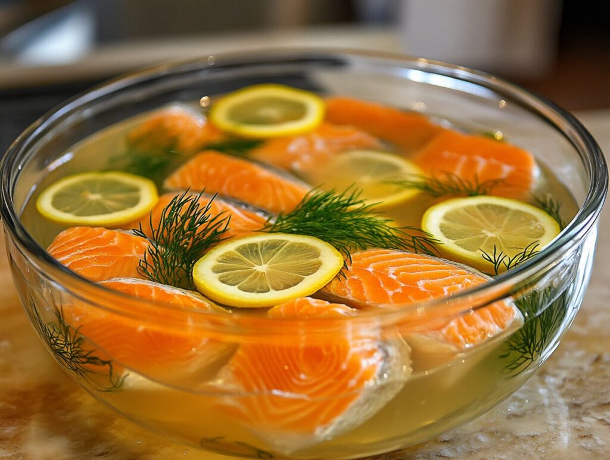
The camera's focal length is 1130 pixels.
The distance from the fresh dill sprig at pixel (348, 225) to the lemon slice at pixel (265, 269) is 51 millimeters.
The estimated depth of the lemon slice at pixel (265, 269) from the camera is 432 millimeters.
In this image, the surface at (218, 65) is behind the surface at (509, 339) by roughly 196 millimeters.
Measured from the camera, the raw salmon fillet at pixel (308, 376) is 383 millimeters away.
The depth of the fresh dill sprig at pixel (348, 225) is 467 millimeters.
The surface at (414, 101) lies at roughly 605 millimeters from the camera.
The distance from the camera to the surface at (388, 365) is 389 millimeters.
